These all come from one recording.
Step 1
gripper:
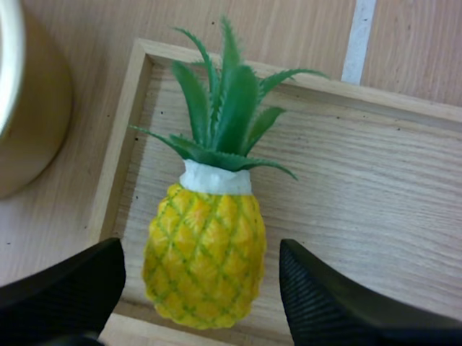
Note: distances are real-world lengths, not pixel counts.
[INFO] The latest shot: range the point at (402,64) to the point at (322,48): 5.1cm.
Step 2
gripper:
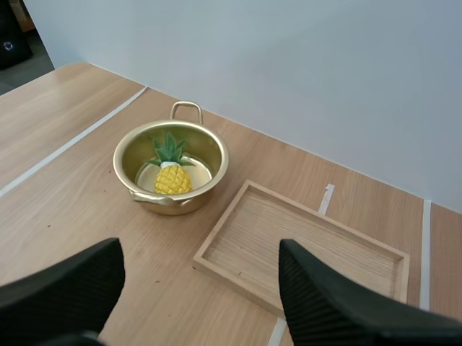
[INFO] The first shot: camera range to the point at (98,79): 18.1cm.
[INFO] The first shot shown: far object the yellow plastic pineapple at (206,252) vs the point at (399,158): The point at (399,158).
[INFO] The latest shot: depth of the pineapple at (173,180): 39.2cm.
